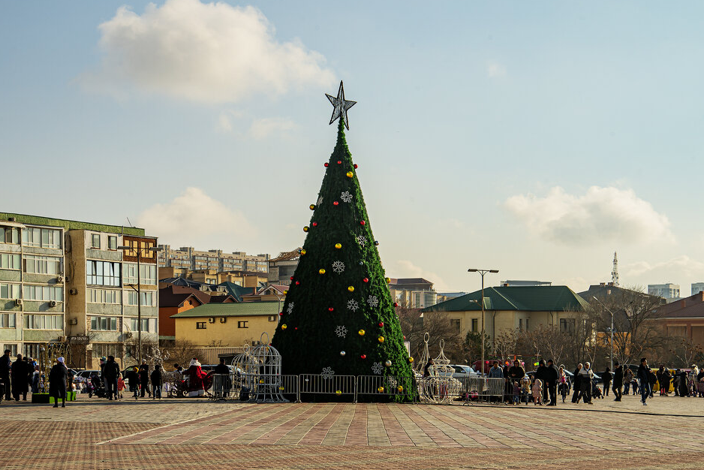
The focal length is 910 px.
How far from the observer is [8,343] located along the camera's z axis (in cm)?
6869

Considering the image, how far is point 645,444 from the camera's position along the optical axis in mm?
15578

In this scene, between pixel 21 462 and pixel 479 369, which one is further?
pixel 479 369

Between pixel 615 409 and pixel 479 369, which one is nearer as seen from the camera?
pixel 615 409

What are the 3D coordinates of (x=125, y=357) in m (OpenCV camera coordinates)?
(-19.02, 10.32, 76.99)

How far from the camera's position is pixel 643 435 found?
17306 millimetres

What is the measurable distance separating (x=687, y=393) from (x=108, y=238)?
51.6 metres

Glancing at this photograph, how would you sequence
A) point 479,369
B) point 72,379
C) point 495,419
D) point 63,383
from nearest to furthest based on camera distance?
point 495,419
point 63,383
point 72,379
point 479,369

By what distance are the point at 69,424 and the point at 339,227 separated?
1112cm

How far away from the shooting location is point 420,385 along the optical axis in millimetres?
28302

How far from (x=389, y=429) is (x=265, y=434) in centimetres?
263

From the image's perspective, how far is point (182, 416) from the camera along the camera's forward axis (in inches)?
828

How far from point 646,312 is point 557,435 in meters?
64.1

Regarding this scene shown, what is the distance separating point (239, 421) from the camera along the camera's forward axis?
19357 millimetres

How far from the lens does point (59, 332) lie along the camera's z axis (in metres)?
72.6

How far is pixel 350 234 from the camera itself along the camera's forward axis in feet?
90.5

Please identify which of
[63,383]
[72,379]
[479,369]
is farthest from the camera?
[479,369]

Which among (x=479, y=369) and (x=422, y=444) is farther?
(x=479, y=369)

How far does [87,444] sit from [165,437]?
61.0 inches

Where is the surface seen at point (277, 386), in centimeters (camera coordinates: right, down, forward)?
(-216, 437, 2640)

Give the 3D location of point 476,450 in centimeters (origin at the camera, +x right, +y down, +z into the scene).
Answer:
(192, 331, 1398)

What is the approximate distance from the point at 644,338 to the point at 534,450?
67.4 metres

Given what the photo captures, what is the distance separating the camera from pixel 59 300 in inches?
2878
